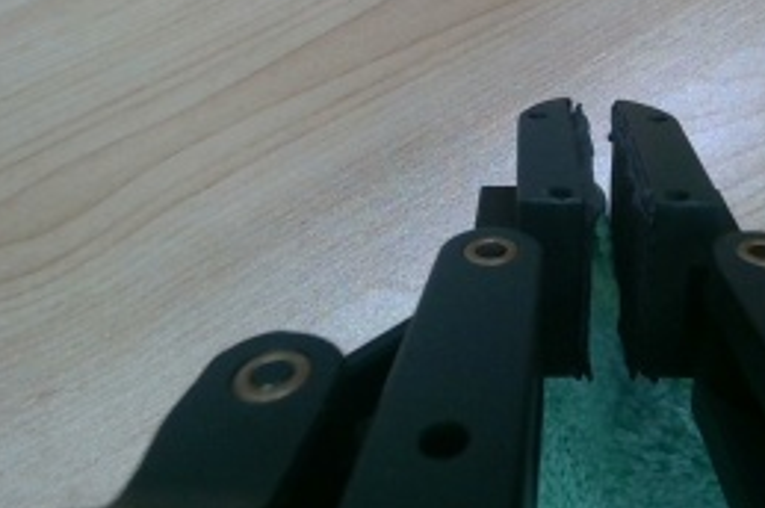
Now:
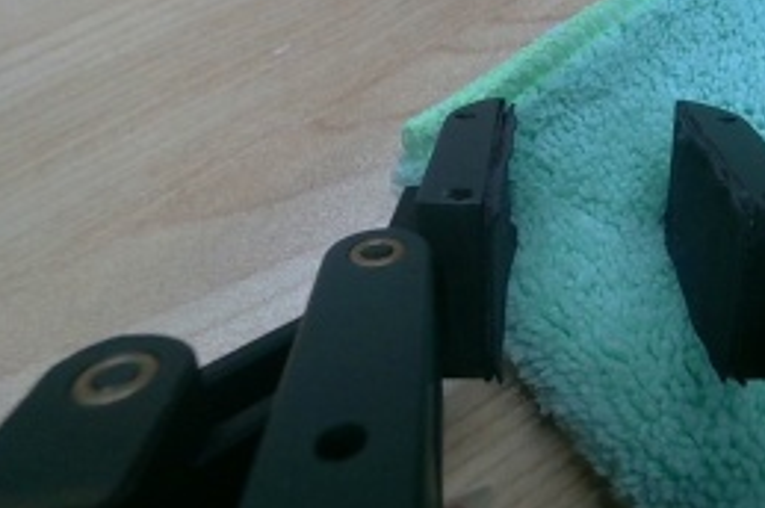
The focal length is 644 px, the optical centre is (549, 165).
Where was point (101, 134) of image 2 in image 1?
out of view
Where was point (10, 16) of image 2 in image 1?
out of view
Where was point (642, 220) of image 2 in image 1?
out of view
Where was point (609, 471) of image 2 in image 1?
out of view
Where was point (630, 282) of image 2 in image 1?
out of view
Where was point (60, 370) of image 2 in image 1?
on the gripper
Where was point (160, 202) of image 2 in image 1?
out of view
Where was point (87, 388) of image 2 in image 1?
on the gripper
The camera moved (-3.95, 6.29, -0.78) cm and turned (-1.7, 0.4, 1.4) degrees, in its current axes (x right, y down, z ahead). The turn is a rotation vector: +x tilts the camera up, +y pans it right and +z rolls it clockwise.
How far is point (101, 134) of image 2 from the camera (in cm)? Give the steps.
Match in image 1: out of view, so can't triangulate
Estimated depth ≈ 11.6 cm
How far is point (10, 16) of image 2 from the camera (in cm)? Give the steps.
Match in image 1: out of view, so can't triangulate
Estimated depth ≈ 12.3 cm
